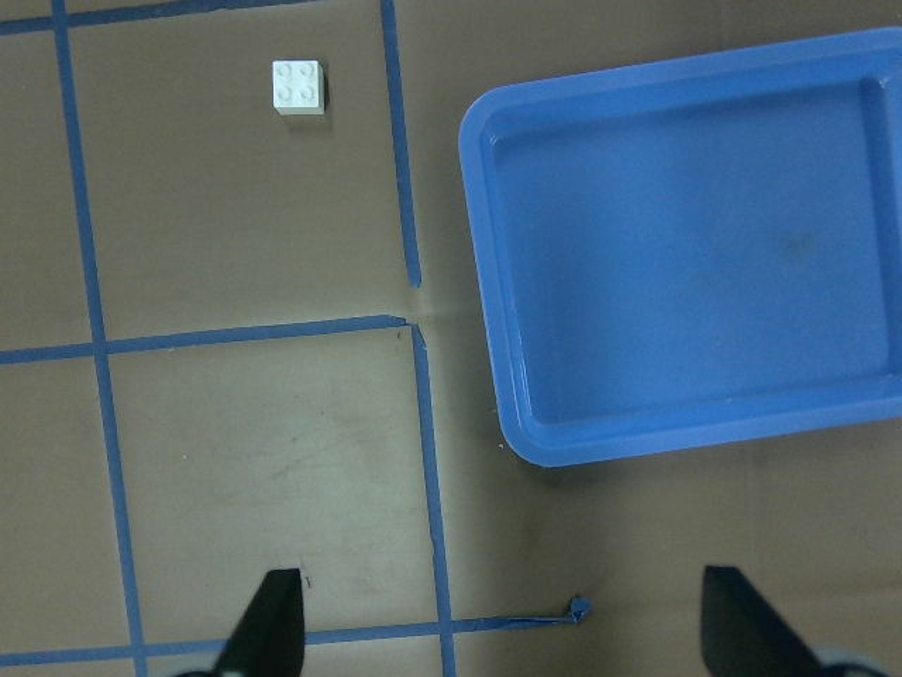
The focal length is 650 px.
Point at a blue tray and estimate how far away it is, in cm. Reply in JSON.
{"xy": [684, 219], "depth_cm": 48.1}
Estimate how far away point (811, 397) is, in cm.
48.0
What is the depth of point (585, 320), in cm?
48.7
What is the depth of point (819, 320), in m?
0.484
